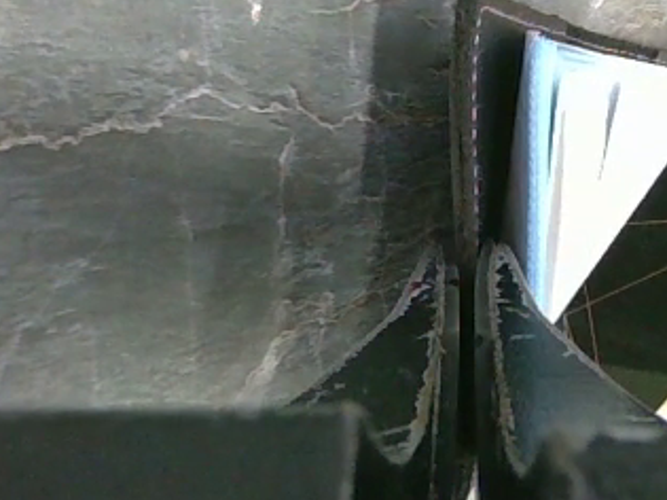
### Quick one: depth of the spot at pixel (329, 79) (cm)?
14.1

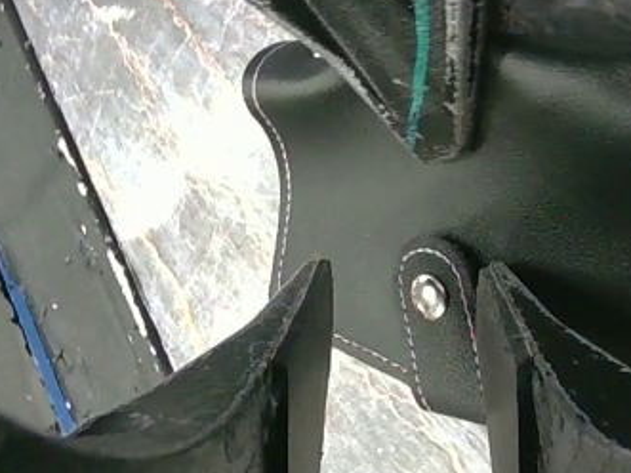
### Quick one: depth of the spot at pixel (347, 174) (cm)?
16.7

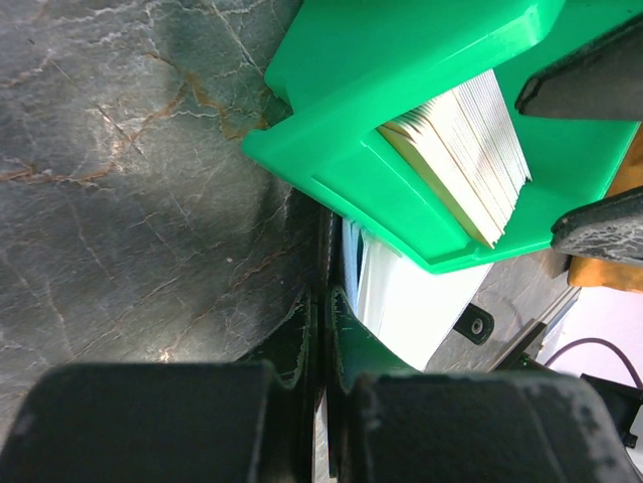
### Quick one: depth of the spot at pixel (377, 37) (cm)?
9.1

